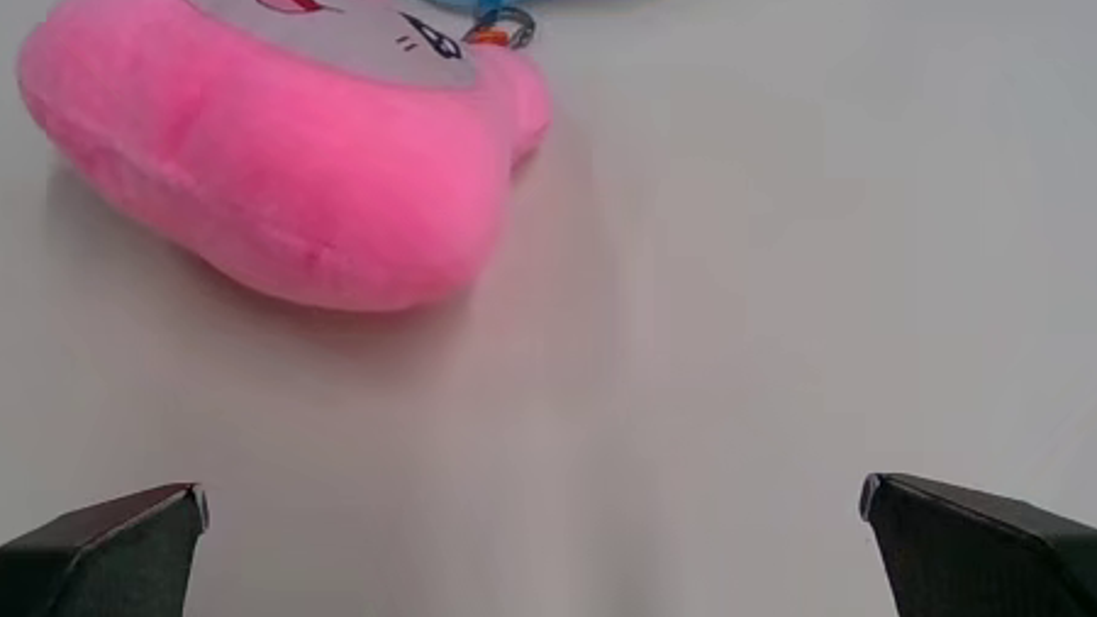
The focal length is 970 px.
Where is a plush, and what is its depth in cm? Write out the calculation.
Location: (257, 108)
Endpoints: (37, 28), (500, 217)
Apparent size = √((500 - 37)² + (217 - 28)²) = 500 px
Real size ≈ 9.0 cm
Distance = focal length × real size / apparent size = 970 × 9.0 / 500 = 17.5 cm
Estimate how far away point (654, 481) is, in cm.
19.3
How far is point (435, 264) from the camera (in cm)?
17.0
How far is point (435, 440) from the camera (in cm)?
19.7
